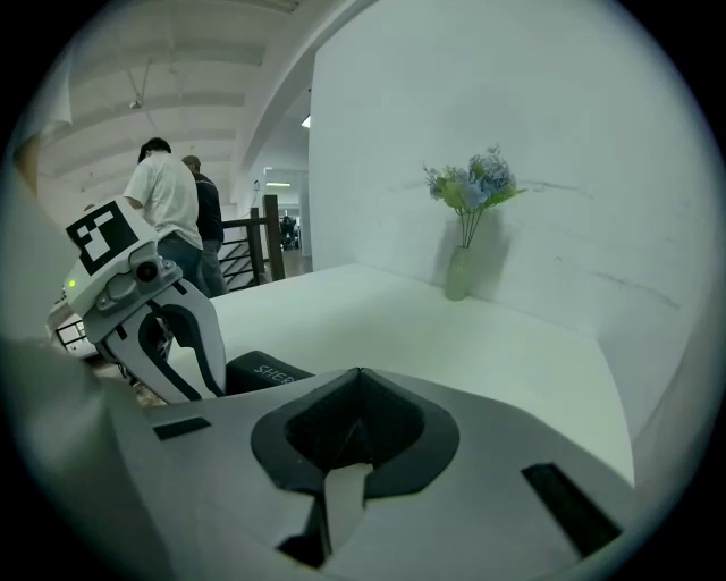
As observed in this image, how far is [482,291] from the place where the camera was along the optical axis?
38.3cm

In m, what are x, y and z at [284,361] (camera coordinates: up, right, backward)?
(-0.109, -0.112, -0.221)

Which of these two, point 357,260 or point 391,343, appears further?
point 357,260

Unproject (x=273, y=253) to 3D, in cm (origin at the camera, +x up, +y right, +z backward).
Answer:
(36.8, -102.0, -183.5)

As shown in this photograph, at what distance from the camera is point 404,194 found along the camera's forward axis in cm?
48.2

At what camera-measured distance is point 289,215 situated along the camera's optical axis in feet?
12.88

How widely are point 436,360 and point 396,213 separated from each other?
1.486 ft

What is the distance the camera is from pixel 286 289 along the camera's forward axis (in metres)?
0.45

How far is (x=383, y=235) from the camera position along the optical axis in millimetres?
583

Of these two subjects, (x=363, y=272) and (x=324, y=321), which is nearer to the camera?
(x=324, y=321)

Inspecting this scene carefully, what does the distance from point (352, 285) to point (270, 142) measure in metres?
4.23

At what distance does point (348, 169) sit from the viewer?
62.6 cm

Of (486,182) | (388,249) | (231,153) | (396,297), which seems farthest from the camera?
(231,153)

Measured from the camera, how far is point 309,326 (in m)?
0.30

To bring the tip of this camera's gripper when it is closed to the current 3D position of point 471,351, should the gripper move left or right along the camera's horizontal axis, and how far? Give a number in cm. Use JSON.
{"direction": "right", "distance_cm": 17.7}

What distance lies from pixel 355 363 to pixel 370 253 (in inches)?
19.24

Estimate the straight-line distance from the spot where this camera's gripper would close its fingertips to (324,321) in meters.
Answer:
0.22

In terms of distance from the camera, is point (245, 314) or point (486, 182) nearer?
point (486, 182)

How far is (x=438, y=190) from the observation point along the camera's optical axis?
293 millimetres

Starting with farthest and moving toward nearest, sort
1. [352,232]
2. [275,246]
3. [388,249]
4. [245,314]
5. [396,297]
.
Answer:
[275,246] → [352,232] → [388,249] → [396,297] → [245,314]

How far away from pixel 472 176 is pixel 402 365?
32.2 centimetres

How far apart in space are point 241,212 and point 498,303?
14.838ft

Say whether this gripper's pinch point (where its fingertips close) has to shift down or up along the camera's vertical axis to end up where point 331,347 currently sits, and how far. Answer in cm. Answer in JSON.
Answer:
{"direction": "down", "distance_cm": 4.3}

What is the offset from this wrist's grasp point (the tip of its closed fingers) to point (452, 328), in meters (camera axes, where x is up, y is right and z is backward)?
(-0.026, 0.172, -0.182)

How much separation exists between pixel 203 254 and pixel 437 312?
156.9cm

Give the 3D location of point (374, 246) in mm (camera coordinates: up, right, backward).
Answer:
(144, 47, -628)

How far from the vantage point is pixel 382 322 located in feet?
1.03
